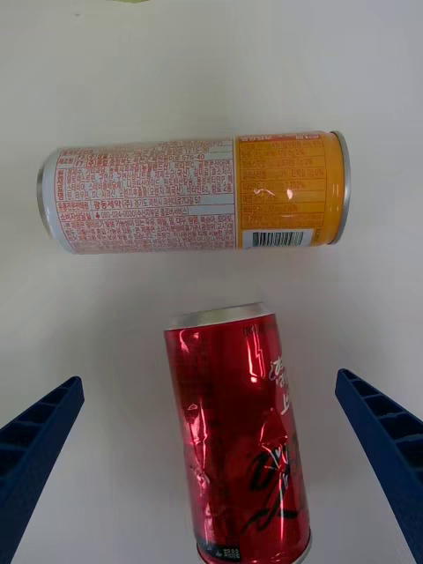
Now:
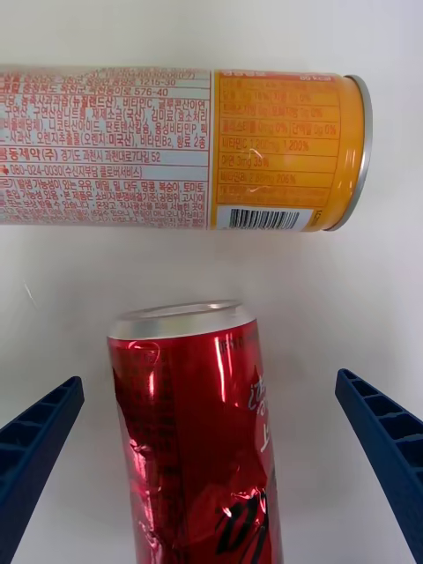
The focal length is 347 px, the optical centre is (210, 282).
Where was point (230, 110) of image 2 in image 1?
[247, 165]
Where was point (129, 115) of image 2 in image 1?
[179, 173]
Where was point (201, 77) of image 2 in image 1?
[226, 143]
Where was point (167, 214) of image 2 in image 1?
[207, 239]
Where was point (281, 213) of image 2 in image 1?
[290, 233]
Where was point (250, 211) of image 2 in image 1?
[267, 233]
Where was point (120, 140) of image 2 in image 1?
[173, 190]
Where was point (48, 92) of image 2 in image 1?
[125, 163]
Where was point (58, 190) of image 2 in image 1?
[132, 227]
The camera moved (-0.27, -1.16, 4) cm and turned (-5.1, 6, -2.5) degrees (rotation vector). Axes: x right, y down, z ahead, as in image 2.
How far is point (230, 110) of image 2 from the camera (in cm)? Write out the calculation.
Same point in image 1: (247, 165)
Lens distortion: small
Without the rotation = (247, 165) rotated by (5.1, -6, 2.5) degrees = (217, 131)
Disparity in y = 131 - 110 = 21 px
Pixels from centre = 131 - 282 = -151 px
Depth = (focal length * move down - pixels from centre * move ahead) / disparity = (347 * (-1.16) - (-151) * 4) / 21 = (-402.52 - (-604)) / 21 = 201.48 / 21 = 9.6 cm
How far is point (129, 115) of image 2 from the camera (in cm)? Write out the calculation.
Same point in image 1: (179, 173)
Lens distortion: small
Without the rotation = (179, 173) rotated by (5.1, -6, 2.5) degrees = (146, 134)
Disparity in y = 134 - 115 = 19 px
Pixels from centre = 134 - 282 = -148 px
Depth = (focal length * move down - pixels from centre * move ahead) / disparity = (347 * (-1.16) - (-148) * 4) / 19 = (-402.52 - (-592)) / 19 = 189.48 / 19 = 10.0 cm
